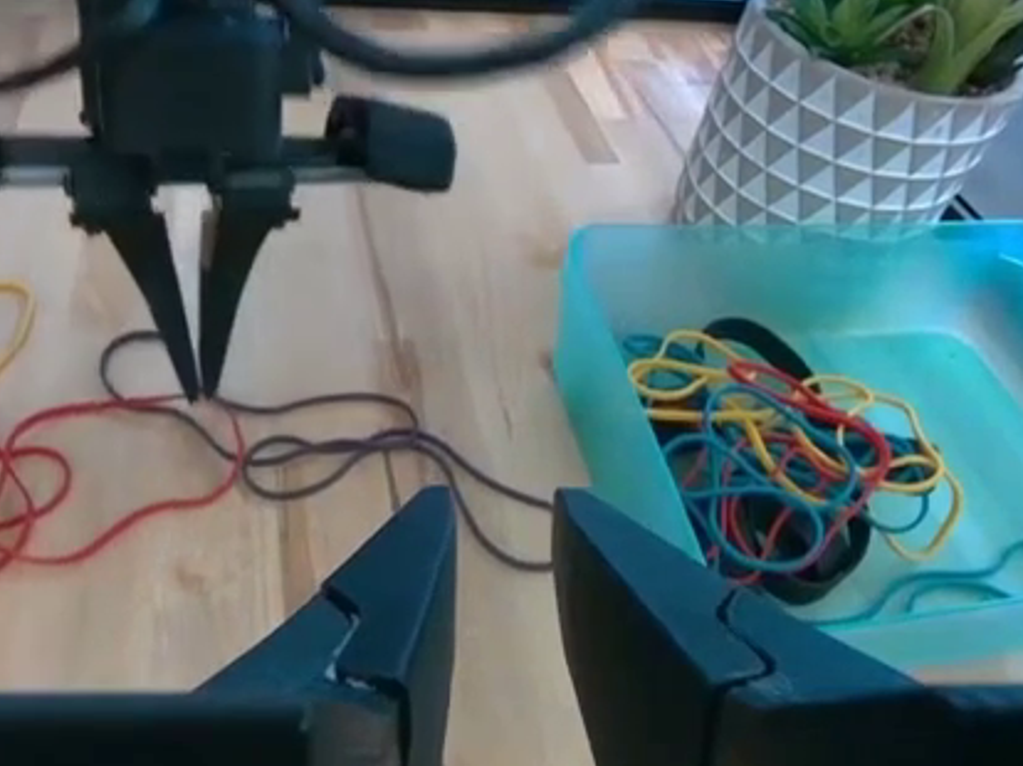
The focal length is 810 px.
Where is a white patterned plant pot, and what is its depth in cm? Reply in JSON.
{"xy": [831, 149], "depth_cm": 35.6}
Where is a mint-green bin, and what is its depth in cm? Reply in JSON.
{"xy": [969, 315], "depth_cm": 42.3}
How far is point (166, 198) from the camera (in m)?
0.421
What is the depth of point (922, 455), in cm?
31.6
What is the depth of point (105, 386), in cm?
33.6
